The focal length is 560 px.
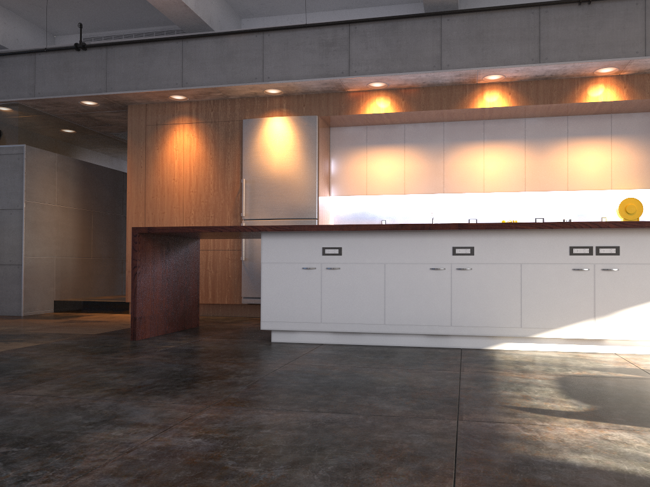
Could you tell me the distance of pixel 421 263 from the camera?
14.4ft

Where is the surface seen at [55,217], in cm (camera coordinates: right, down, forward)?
(-394, -51, 756)

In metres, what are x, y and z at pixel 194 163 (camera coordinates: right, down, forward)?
(-1.95, -1.17, 7.08)

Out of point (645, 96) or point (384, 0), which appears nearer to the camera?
point (645, 96)

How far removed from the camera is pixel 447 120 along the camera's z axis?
6941 millimetres

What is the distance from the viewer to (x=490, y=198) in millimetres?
7096

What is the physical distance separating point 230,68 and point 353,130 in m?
1.70

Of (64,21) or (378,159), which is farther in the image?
(64,21)

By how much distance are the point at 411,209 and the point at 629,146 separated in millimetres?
2655

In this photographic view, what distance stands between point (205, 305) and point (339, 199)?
2.20m

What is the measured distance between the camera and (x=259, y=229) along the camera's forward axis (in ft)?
14.9

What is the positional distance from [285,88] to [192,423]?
5064mm

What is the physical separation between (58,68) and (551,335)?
6503 millimetres

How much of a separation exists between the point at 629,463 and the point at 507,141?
5.52 meters

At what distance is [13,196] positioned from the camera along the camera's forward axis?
7.05 meters

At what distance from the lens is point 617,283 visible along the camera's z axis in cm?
409

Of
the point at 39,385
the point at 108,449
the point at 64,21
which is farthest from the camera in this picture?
the point at 64,21

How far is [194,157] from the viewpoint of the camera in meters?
7.08

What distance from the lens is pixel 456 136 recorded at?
6.97 metres

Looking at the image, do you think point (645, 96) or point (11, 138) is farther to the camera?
point (11, 138)

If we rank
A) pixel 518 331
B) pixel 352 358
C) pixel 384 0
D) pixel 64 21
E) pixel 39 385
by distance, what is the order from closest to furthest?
1. pixel 39 385
2. pixel 352 358
3. pixel 518 331
4. pixel 384 0
5. pixel 64 21

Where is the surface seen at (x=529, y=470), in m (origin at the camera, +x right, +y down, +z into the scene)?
(0.56, 0.67, 1.75)

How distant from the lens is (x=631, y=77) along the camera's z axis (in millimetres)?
6062
